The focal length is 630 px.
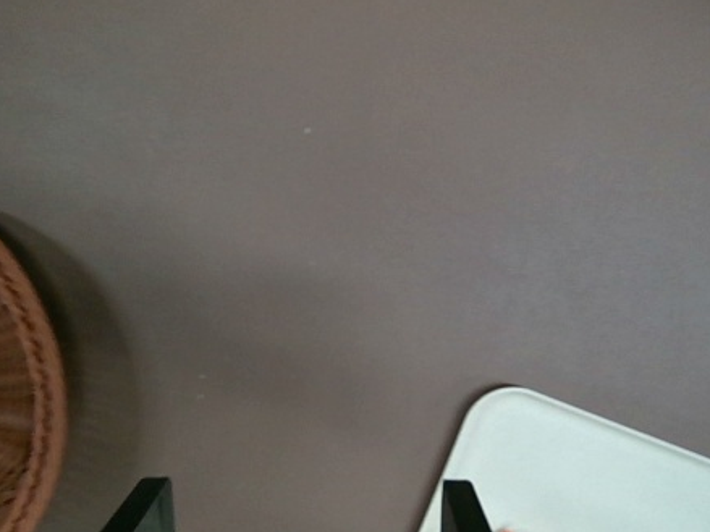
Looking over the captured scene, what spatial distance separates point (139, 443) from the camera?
0.435 m

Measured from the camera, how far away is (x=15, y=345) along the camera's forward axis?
42.2 cm

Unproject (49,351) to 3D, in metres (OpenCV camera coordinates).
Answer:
(-0.186, 0.052, 0.378)

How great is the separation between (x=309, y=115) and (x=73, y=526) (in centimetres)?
33.4

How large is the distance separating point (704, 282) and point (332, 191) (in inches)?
10.09

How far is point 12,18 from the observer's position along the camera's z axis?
0.438m

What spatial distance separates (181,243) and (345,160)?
0.125 m

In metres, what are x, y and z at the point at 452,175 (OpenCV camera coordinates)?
(0.065, -0.060, 0.424)

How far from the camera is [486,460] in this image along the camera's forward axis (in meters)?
0.421

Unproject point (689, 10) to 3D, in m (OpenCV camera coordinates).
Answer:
(0.219, -0.167, 0.417)

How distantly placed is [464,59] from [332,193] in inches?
4.93

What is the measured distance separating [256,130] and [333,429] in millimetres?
211

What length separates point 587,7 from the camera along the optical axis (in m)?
0.420

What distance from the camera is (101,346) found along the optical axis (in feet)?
1.429

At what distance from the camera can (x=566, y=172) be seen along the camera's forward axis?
1.380 ft

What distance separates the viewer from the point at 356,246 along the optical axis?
427 mm

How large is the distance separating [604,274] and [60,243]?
373 millimetres

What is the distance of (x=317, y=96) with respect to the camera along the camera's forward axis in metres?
0.428
